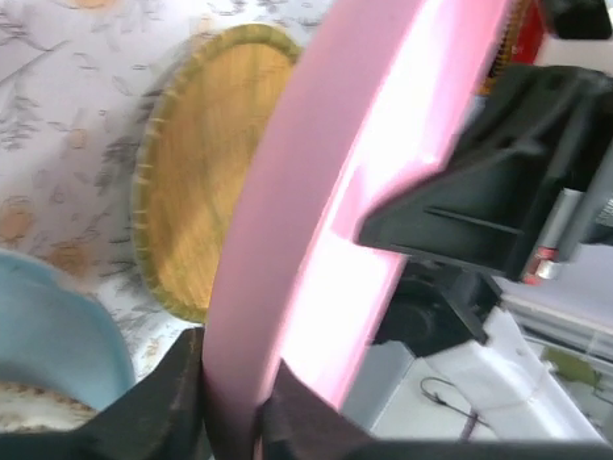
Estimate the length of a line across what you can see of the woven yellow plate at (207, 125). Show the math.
Physical size ≈ 14.7 cm
Edges: (151, 291), (246, 25)
Size in the image = √((246 − 151)² + (291 − 25)²) = 282 px
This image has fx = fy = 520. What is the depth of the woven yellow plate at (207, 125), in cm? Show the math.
Depth = focal length × physical size ÷ size in the image = 520 × 14.7 ÷ 282 = 27.1 cm
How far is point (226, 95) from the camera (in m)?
0.287
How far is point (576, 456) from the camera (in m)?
0.033
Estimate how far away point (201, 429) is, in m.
0.107
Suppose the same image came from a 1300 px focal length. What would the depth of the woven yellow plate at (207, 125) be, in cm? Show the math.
Depth = focal length × physical size ÷ size in the image = 1300 × 14.7 ÷ 282 = 67.8 cm
